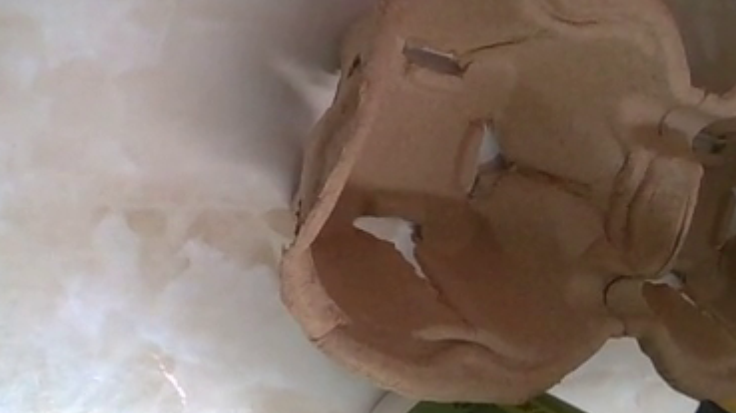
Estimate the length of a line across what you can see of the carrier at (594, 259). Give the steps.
Actual size ≈ 9.1 cm
Opposite edges: (546, 389), (679, 34)
Size in the image = √((679 − 546)² + (389 − 34)²) = 379 px
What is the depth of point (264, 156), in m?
0.197
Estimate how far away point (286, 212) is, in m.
0.202
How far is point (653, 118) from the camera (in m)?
0.204
